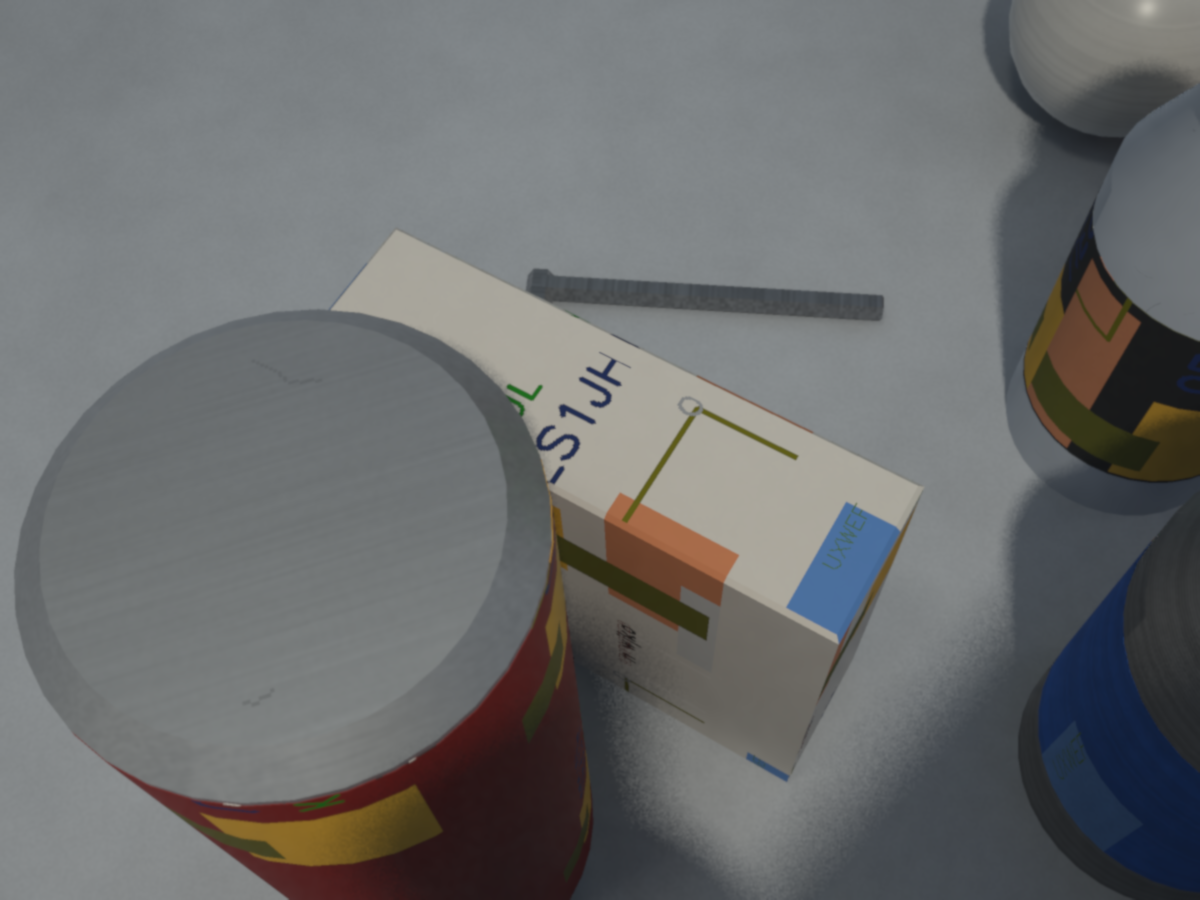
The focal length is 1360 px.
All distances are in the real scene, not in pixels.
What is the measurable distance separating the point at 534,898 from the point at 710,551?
0.063m

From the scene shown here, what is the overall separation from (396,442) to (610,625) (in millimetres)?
105

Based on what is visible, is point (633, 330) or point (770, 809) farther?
point (633, 330)

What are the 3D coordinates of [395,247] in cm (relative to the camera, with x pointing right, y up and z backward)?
(-3.3, 3.2, -21.6)

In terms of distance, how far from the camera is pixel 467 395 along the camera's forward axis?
136 millimetres

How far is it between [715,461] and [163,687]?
0.311 ft

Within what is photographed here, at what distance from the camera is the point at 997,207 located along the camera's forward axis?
31.1 centimetres

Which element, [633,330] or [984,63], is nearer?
[633,330]

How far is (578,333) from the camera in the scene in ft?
0.681

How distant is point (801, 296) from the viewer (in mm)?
295

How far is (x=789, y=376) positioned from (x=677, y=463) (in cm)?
10.1

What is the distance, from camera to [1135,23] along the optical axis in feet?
0.916

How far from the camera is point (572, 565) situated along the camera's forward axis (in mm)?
217

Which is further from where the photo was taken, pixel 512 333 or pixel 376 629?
pixel 512 333

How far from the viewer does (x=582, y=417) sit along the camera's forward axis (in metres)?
0.201

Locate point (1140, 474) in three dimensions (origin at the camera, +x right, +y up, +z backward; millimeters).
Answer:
(103, -5, -259)

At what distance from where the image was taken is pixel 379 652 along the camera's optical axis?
0.124 meters
